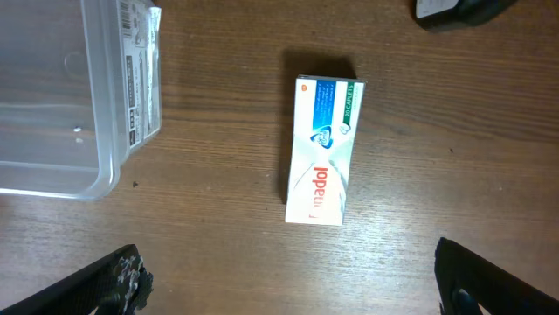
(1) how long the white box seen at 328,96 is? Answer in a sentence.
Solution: My estimate is 12.1 cm.
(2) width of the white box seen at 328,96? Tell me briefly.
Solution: About 4.6 cm across.
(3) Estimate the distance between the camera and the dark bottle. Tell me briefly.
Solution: Roughly 18.4 cm.
